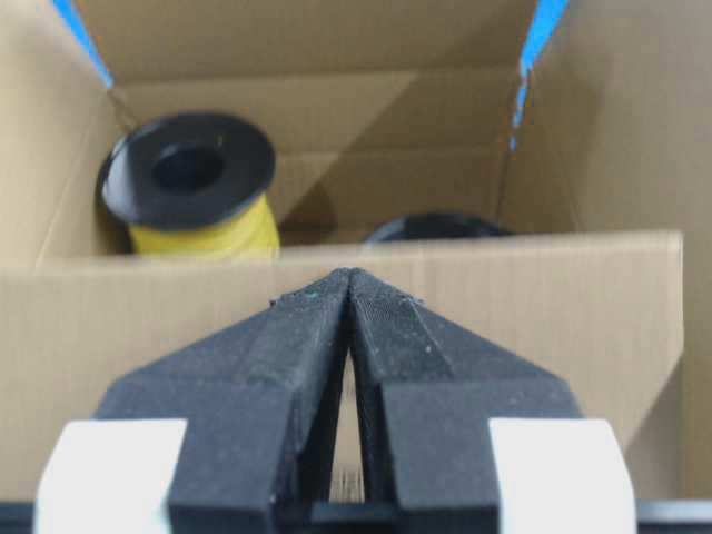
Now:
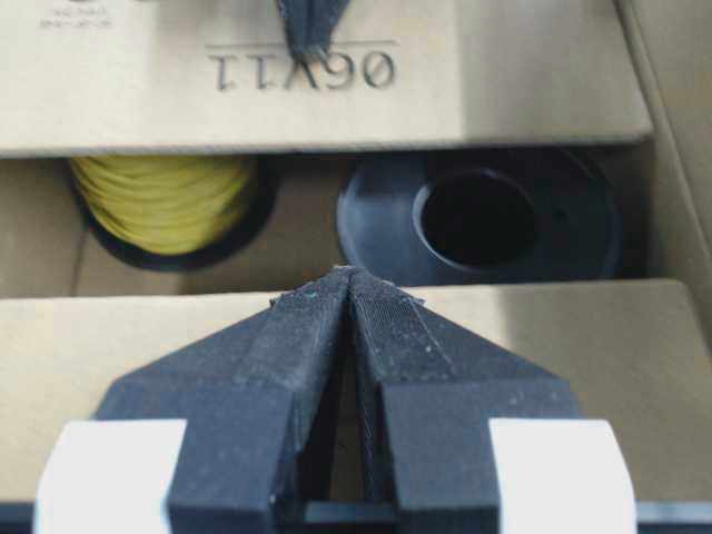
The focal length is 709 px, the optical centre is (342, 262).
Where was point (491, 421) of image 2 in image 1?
on the gripper
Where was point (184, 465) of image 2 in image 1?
on the gripper
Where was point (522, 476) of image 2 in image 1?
on the gripper
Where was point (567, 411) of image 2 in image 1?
on the gripper
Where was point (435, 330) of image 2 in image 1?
on the gripper
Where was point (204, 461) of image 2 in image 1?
on the gripper
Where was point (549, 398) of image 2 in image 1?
on the gripper
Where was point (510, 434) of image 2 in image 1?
on the gripper
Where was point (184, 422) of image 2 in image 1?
on the gripper
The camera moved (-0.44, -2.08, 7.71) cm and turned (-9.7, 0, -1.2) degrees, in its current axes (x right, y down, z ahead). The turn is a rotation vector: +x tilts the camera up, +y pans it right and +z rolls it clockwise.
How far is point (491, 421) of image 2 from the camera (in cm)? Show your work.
Same point in image 1: it moves with the camera, so can't triangulate
Estimated depth ~ 7.1 cm
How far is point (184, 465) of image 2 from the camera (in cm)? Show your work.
Same point in image 1: it moves with the camera, so can't triangulate
Estimated depth ~ 6.6 cm
